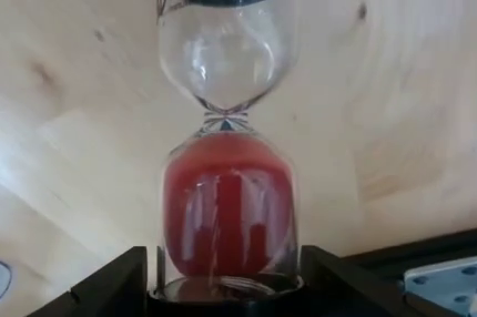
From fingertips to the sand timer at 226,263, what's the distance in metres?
0.023m
